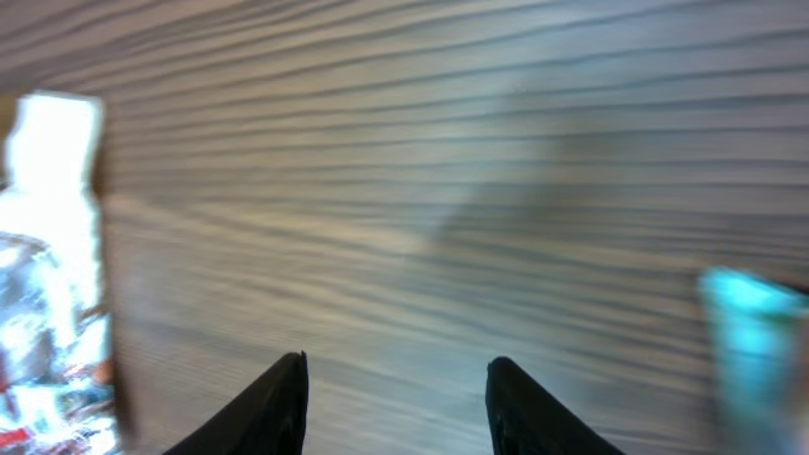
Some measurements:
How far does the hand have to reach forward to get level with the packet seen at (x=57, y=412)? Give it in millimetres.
Looks like 97 mm.
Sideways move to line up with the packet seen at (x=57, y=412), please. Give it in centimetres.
20.1 cm left.
